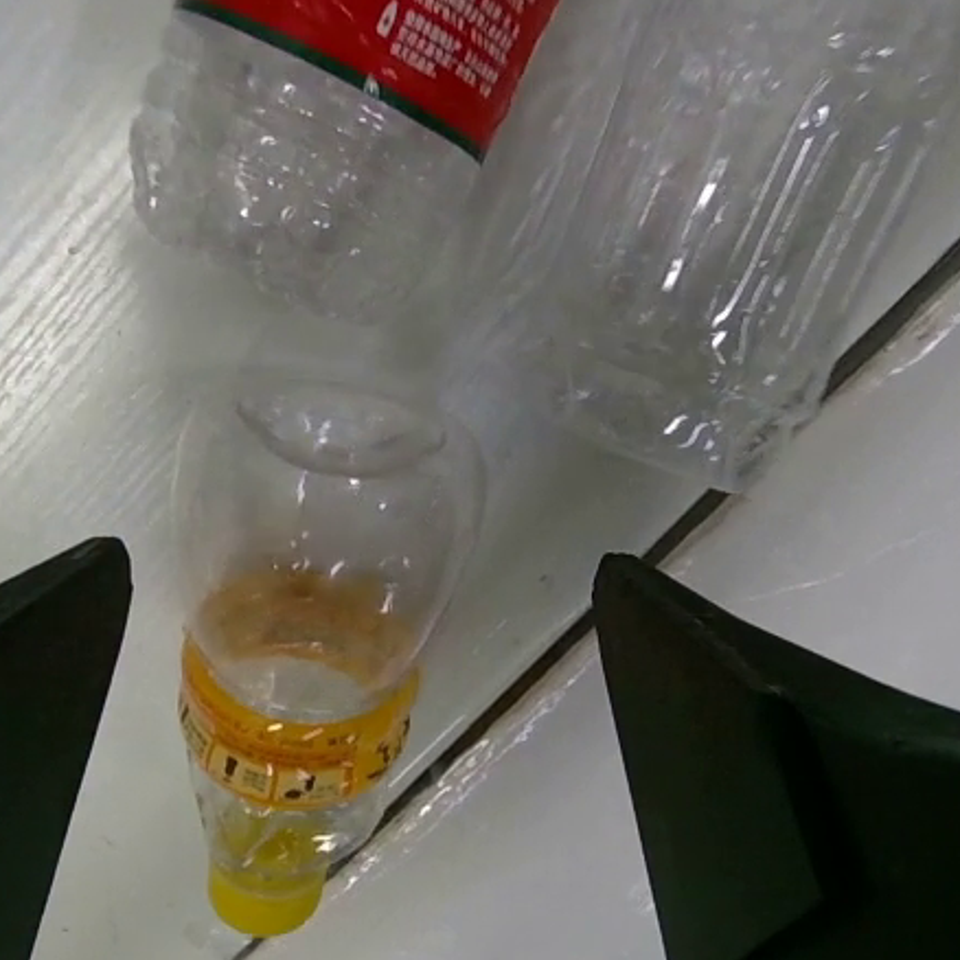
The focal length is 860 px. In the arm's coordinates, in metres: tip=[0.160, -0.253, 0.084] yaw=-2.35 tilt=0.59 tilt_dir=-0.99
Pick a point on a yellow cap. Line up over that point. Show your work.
Yellow cap: pixel (257, 908)
Going straight down, the gripper lands at: (331, 448)
Error right in the picture ≈ -0.023 m
Error up in the picture ≈ -0.114 m
Picture right, in the arm's axes = (cos(yaw), sin(yaw)) = (cos(-2.35), sin(-2.35)) = (-0.703, -0.711)
Picture up, in the arm's axes = (-sin(yaw), cos(yaw)) = (0.711, -0.703)
Move = error right × picture right + error up × picture up = -0.023 × (-0.703, -0.711) + (-0.114) × (0.711, -0.703) = (-0.065, 0.096) m
Goal = tip + move = (0.160, -0.253) + (-0.065, 0.096) = (0.095, -0.157) m
Length of the move = √((-0.065)² + 0.096²) = 0.116 m
Lined up already (within 0.02 m)? 0.116 ≥ 0.02, so no
